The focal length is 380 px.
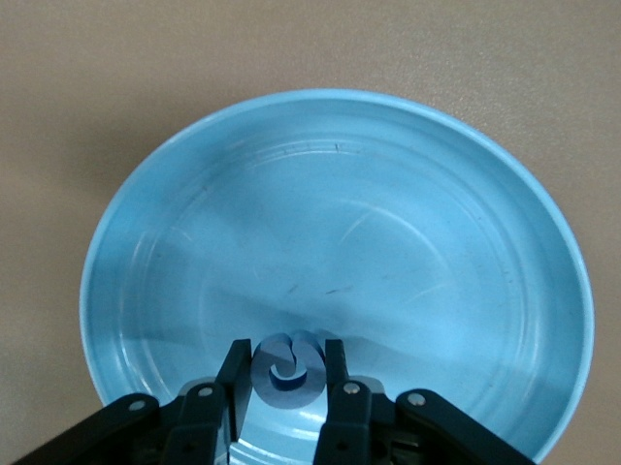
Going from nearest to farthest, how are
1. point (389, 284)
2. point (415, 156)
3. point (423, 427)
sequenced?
1. point (423, 427)
2. point (415, 156)
3. point (389, 284)

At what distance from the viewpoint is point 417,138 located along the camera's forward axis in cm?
13.1

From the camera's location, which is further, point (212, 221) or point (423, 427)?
point (212, 221)

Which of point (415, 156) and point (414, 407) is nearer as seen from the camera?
point (414, 407)

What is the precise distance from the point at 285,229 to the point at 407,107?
6.6 cm

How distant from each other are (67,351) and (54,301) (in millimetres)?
26

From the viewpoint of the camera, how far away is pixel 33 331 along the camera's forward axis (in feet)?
0.597

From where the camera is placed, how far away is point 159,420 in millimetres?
108

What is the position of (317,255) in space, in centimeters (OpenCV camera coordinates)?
(0.2, 0.9, 15.6)

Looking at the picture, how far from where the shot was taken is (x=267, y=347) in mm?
147

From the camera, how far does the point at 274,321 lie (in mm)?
164

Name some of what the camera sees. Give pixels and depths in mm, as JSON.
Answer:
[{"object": "blue plate", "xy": [408, 194], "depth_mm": 145}, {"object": "curled blue letter", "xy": [287, 373], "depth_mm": 148}]

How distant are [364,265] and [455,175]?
0.050 metres

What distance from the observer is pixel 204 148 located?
0.134m

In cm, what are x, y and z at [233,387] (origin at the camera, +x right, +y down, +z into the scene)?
(-2.6, 5.2, 12.5)

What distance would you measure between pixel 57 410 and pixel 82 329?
0.260 ft

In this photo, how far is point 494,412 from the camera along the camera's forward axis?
6.30 inches

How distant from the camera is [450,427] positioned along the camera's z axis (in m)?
0.100
